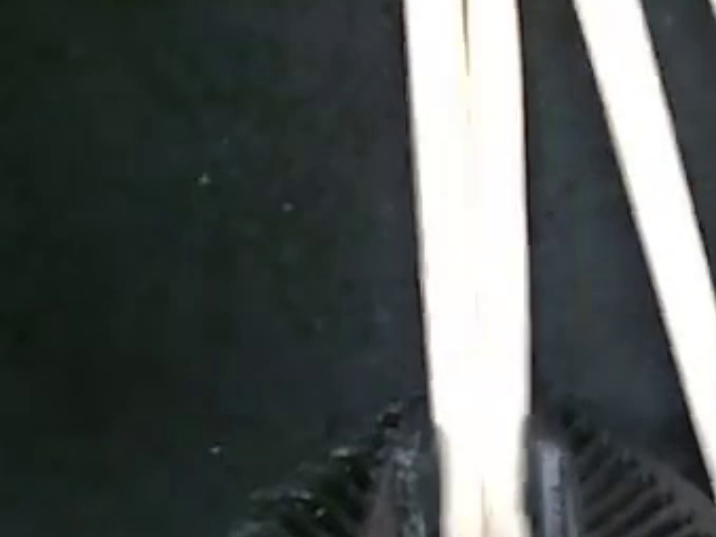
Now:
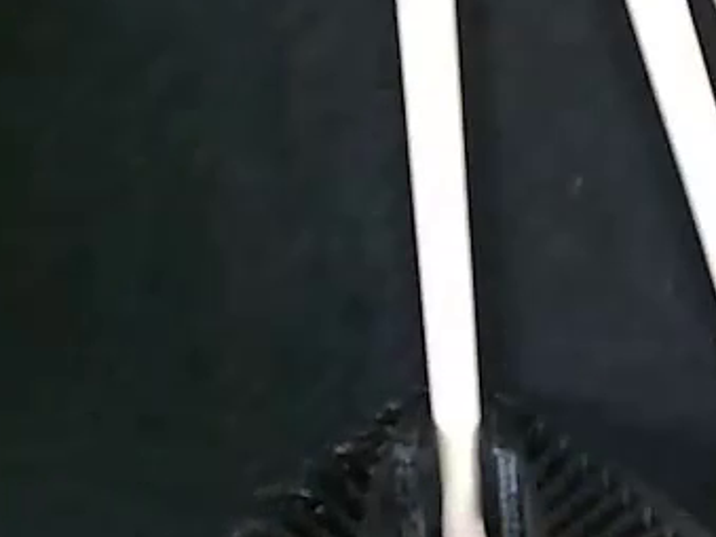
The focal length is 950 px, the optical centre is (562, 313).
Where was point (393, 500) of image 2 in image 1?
on the gripper
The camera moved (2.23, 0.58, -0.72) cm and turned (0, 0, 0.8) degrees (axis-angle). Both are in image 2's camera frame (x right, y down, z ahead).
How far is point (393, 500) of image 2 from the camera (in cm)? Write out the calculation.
Match in image 1: it moves with the camera, so can't triangulate
Depth ~ 10.9 cm
